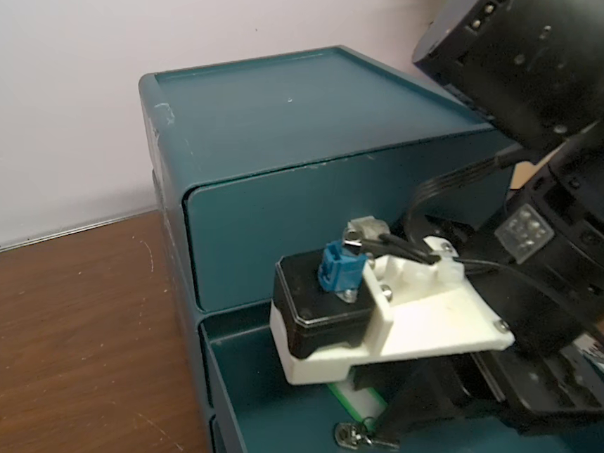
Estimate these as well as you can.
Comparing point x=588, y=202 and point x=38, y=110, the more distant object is point x=38, y=110.
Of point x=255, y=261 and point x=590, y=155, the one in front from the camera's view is point x=590, y=155.
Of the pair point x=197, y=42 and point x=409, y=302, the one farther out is point x=197, y=42.
